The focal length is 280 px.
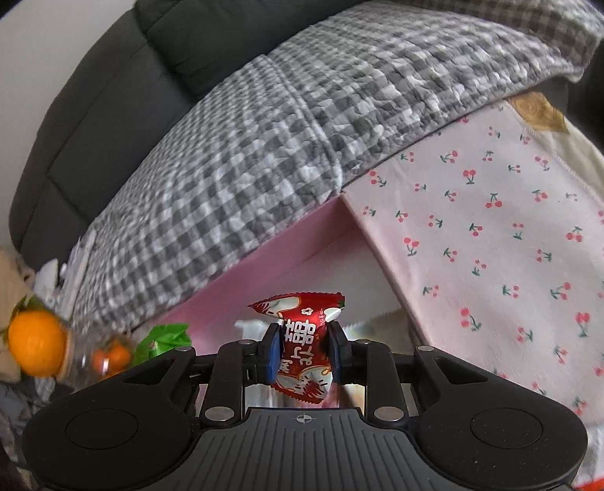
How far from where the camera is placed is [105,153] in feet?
2.198

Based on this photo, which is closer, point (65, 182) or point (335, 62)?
point (335, 62)

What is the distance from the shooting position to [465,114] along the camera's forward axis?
0.225 metres

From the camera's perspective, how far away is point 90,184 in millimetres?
713

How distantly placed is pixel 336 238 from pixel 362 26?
1.281 feet

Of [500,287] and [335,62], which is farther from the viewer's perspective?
[335,62]

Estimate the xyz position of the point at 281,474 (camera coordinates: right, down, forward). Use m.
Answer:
(-0.004, 0.040, 0.039)

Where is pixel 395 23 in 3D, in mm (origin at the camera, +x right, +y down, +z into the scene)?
(139, -339, 324)

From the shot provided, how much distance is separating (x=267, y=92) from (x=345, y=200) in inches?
10.15

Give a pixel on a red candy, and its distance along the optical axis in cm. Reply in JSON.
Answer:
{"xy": [302, 340], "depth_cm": 12.2}

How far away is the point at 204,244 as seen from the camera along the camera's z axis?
1.018 ft

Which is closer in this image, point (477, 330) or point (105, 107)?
point (477, 330)

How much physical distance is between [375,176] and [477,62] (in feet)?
0.579

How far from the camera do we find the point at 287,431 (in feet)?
0.166

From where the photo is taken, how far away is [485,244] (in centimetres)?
18.4

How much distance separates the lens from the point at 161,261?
0.333 metres

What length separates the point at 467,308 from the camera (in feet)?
0.563

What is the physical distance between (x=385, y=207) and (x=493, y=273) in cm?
11.4
